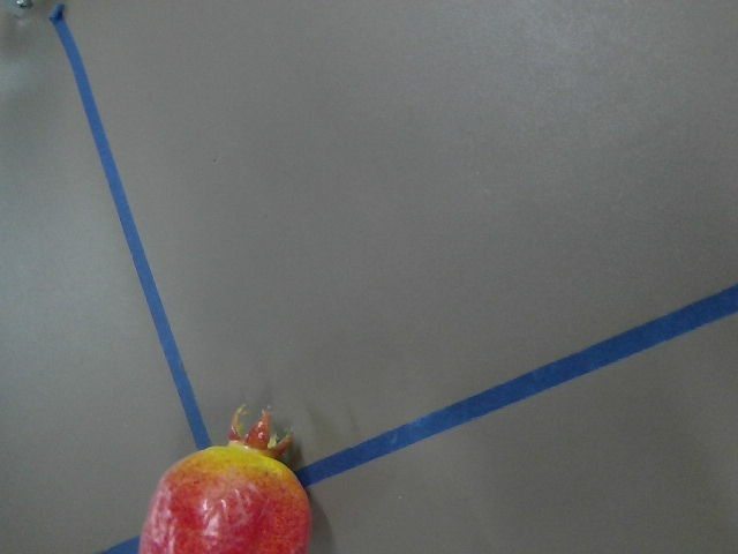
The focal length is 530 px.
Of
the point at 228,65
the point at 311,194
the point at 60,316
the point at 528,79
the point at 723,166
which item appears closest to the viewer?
the point at 723,166

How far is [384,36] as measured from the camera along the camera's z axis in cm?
28.2

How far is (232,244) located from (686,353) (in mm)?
233

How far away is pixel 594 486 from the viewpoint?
22.8cm

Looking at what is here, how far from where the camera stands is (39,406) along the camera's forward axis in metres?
0.356

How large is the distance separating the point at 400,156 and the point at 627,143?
0.105 m

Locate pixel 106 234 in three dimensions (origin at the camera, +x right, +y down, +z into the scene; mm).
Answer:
(-170, -26, 344)

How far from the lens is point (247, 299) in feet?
0.986

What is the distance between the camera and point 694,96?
22.6 centimetres

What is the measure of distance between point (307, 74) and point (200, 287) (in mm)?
137

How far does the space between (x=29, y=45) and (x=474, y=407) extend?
401 millimetres

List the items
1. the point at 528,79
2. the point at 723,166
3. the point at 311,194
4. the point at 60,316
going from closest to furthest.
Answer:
the point at 723,166 → the point at 528,79 → the point at 311,194 → the point at 60,316

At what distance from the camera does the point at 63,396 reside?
1.141 ft

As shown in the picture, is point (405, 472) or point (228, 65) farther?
point (228, 65)

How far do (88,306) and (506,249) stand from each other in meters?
0.267

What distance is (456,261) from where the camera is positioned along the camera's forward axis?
0.847 ft

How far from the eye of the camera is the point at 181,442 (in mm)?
310

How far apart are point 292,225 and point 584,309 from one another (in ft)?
0.509

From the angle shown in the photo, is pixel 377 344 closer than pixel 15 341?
Yes

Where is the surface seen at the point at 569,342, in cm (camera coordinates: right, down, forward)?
(8.9, 3.0, 23.6)

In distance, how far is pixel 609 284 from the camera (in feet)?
0.763

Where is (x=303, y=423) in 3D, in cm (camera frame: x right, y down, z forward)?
(-3.5, 7.8, 28.1)

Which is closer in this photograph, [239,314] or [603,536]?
[603,536]
